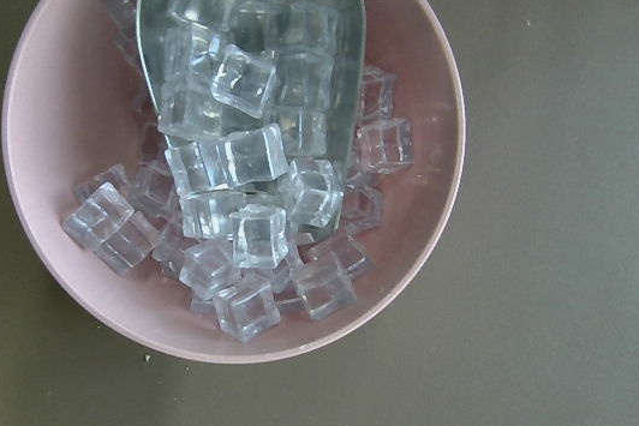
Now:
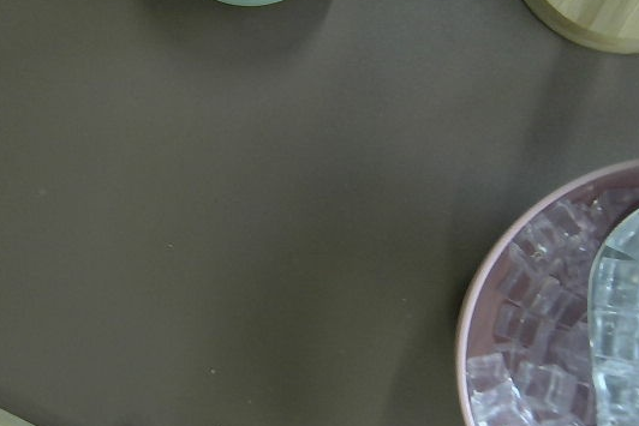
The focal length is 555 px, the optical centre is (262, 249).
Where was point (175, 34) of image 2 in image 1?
out of view
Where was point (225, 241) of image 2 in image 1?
out of view
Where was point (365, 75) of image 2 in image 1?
out of view
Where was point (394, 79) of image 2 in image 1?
out of view
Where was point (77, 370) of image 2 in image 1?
out of view
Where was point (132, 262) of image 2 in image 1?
out of view
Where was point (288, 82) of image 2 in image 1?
out of view
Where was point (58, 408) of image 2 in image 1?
out of view
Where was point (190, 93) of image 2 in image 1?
out of view
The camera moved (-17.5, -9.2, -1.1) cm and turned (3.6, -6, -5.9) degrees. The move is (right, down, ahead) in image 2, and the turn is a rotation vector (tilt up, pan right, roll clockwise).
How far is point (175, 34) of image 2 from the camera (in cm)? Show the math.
Same point in image 1: out of view, so can't triangulate
Depth ≈ 38.3 cm
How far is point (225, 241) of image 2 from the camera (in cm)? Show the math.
Same point in image 1: out of view, so can't triangulate
Depth ≈ 37.7 cm
